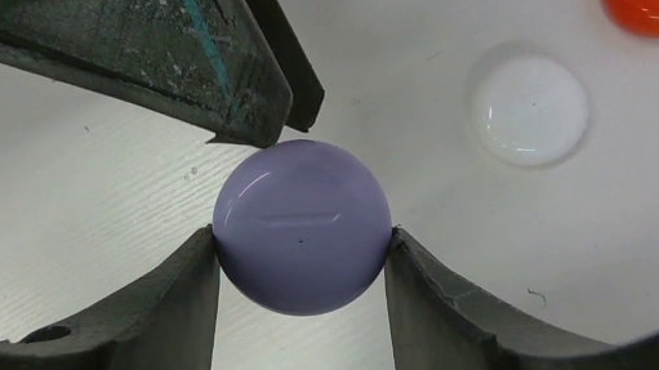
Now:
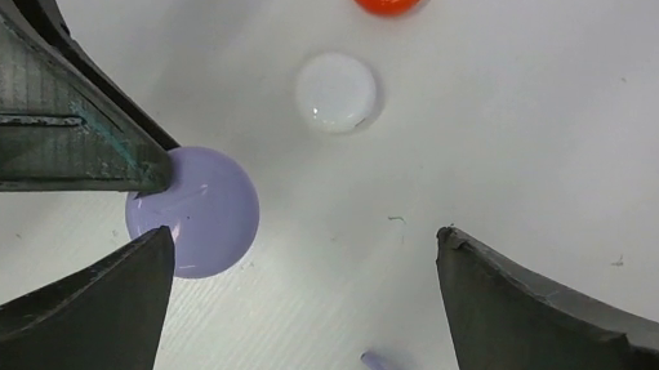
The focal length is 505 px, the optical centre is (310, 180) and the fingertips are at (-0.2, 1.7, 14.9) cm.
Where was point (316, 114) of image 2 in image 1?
[490, 124]
